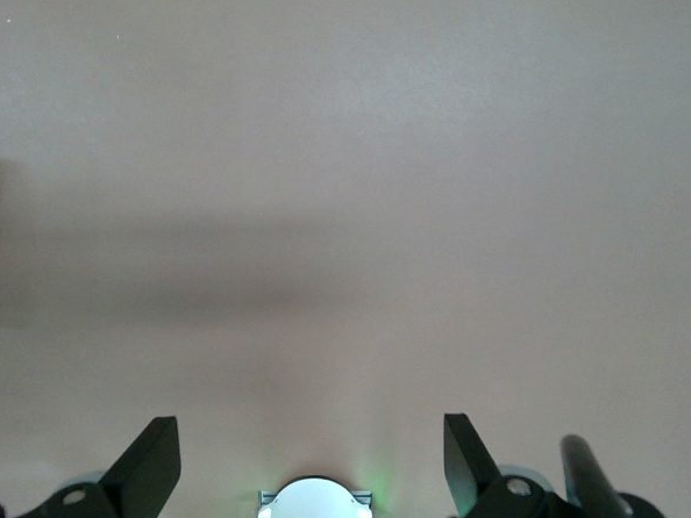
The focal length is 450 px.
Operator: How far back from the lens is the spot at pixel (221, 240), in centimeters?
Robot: 64.5
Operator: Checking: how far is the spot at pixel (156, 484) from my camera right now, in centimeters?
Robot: 13.0
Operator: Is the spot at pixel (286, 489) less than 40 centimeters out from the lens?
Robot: no
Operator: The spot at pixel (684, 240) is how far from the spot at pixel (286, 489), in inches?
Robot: 28.1
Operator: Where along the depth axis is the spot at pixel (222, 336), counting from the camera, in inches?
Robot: 26.8
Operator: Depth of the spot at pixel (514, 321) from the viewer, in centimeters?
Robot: 67.4
